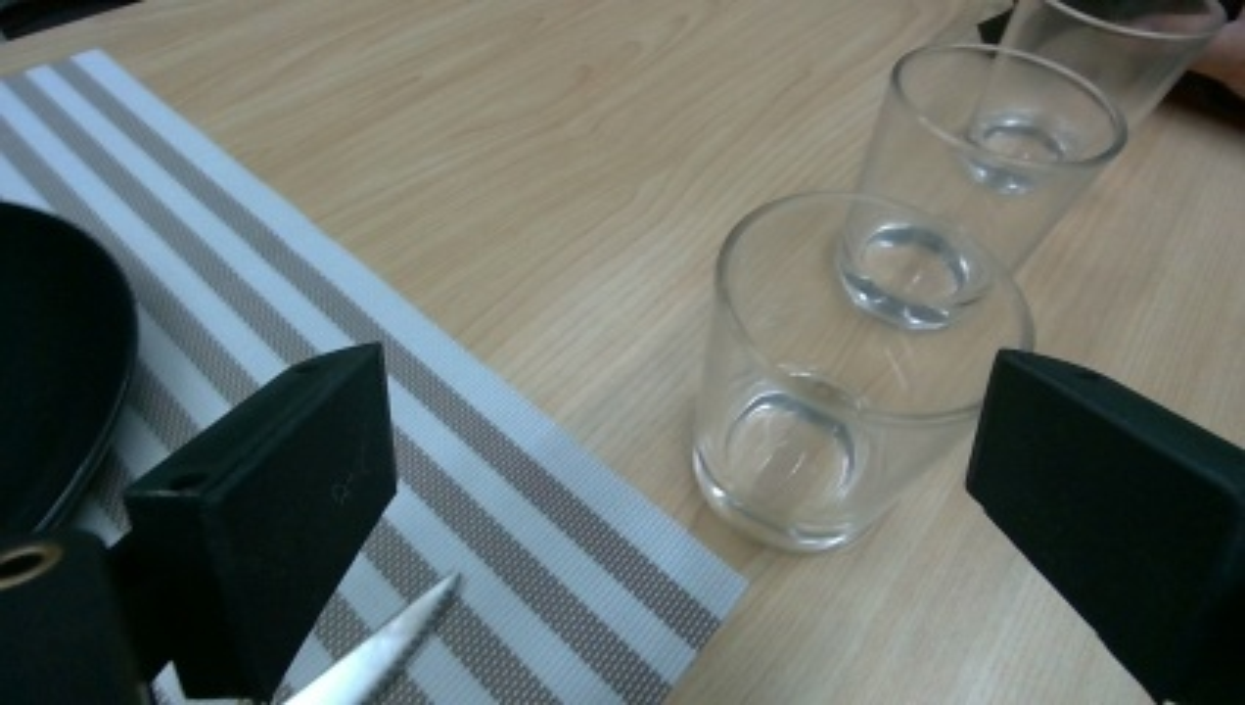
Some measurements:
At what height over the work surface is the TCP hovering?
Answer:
10 centimeters.
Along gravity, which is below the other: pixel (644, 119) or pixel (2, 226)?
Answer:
Pixel (644, 119).
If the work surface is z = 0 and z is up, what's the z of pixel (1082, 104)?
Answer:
8 centimeters.
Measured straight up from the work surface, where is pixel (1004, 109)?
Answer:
7 centimeters.
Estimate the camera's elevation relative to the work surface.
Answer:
19 centimeters.
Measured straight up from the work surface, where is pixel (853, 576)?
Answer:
0 centimeters.
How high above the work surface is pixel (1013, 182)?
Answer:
8 centimeters.
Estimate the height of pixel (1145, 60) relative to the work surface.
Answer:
7 centimeters.
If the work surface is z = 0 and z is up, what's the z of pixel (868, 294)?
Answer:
5 centimeters.
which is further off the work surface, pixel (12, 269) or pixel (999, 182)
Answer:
Pixel (999, 182).
